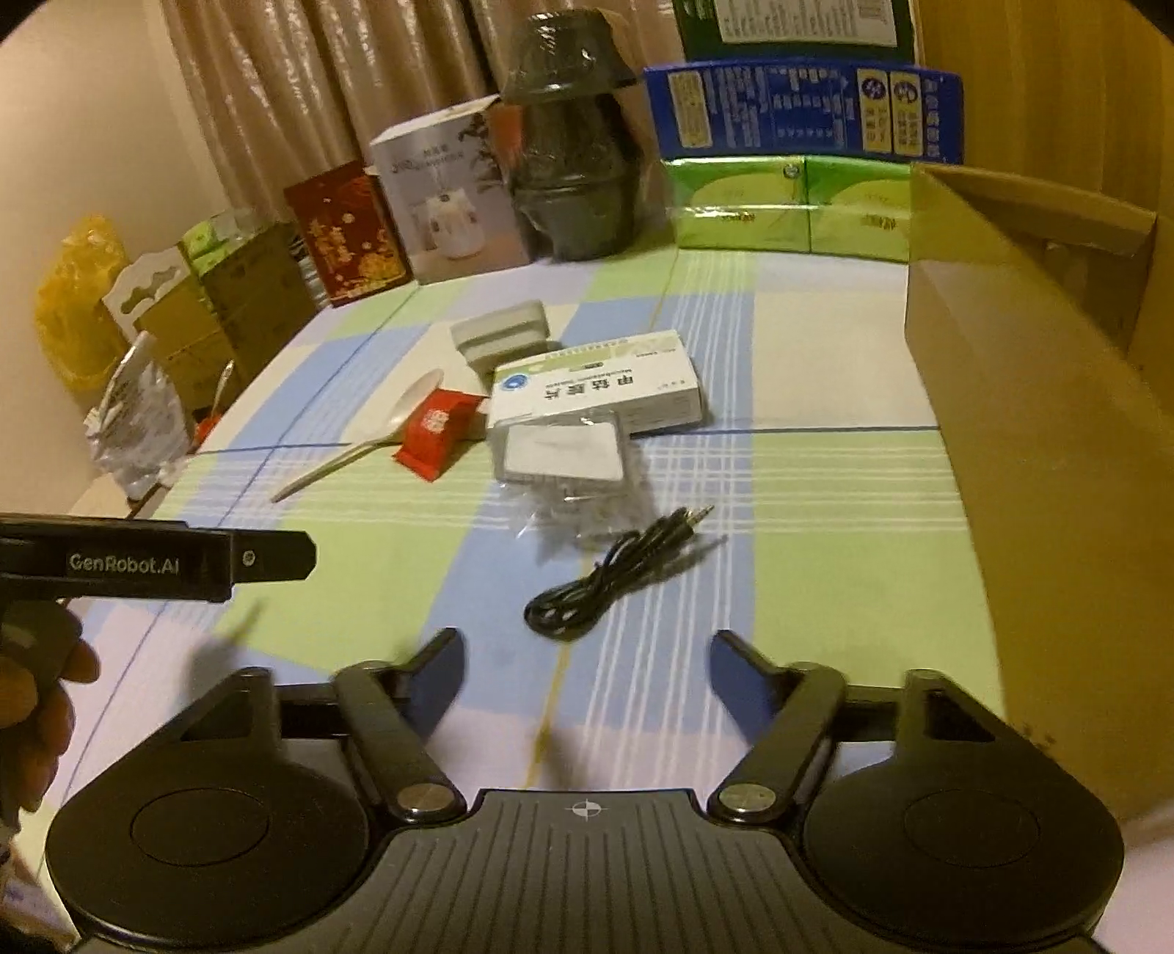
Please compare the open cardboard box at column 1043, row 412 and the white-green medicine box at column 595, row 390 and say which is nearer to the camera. open cardboard box
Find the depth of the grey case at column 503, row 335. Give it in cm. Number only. 33.8
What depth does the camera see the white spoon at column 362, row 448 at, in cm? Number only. 36.8
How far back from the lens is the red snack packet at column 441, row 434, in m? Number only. 0.323
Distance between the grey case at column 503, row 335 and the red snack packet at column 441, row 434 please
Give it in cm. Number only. 7.6
